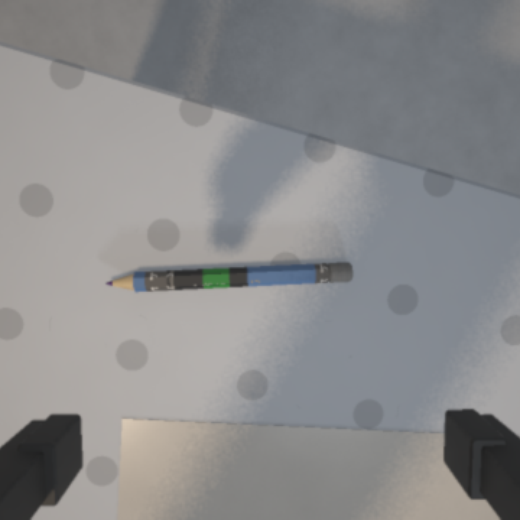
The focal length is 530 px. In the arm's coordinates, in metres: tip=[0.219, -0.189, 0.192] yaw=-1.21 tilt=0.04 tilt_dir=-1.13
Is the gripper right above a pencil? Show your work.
Pencil: pixel (236, 276)
Spot straight below the gripper: (252, 328)
Gap right in the picture ≈ -0.008 m
Gap up in the picture ≈ 0.025 m
Picture right, in the arm's axes = (cos(yaw), sin(yaw)) = (cos(-1.21), sin(-1.21)) = (0.353, -0.936)
Picture up, in the arm's axes = (-sin(yaw), cos(yaw)) = (0.936, 0.353)
Move = gap right · picture right + gap up · picture up = -0.008 · (0.353, -0.936) + 0.025 · (0.936, 0.353) = (0.021, 0.016) m
New position = tip + move = (0.219, -0.189) + (0.021, 0.016) = (0.240, -0.173) m
Length of the move = √(0.021² + 0.016²) = 0.026 m
Lined up (within 0.02 m)? 0.026 ≥ 0.02, so no
